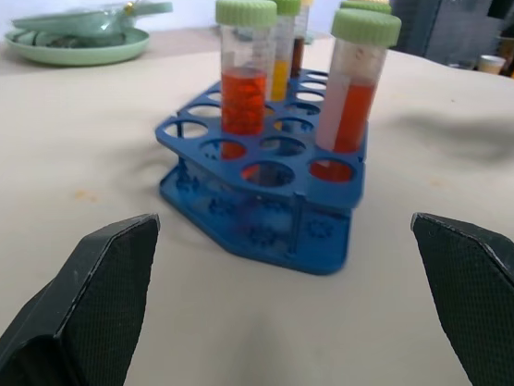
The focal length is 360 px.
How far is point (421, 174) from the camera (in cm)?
29.4
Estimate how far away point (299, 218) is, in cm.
18.2
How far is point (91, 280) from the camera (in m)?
0.065
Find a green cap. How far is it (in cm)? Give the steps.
Pixel: (238, 12)
Endpoints: (215, 12), (275, 12)
Apparent size = 275 - 215 = 60 px
True size ≈ 3.3 cm
Depth = focal length · true size / apparent size = 360 · 3.3 / 60 = 19.8 cm
